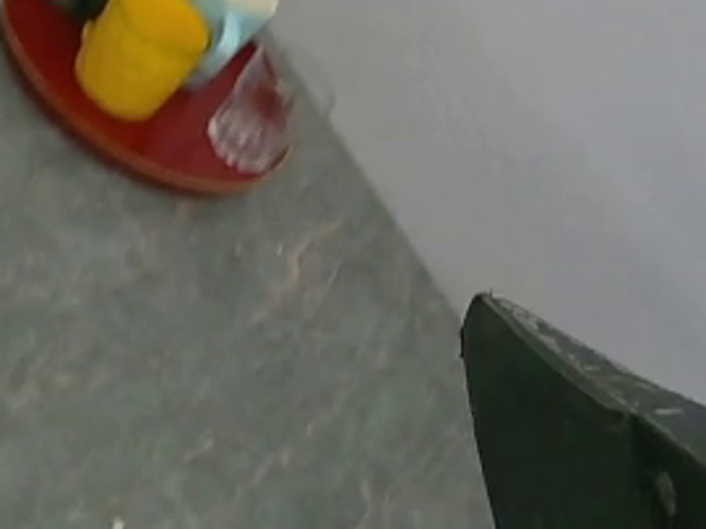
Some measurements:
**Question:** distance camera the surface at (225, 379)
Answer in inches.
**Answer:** Looks like 29.5 in.

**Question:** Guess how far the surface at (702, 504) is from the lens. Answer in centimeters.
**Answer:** About 8.8 cm from the camera.

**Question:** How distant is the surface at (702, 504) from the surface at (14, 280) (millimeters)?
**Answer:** approx 634 mm

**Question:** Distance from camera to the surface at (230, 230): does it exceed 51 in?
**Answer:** No

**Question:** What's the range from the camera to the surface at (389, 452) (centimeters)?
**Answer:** 82.5 cm, roughly.

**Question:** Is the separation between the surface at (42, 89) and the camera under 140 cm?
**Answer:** Yes

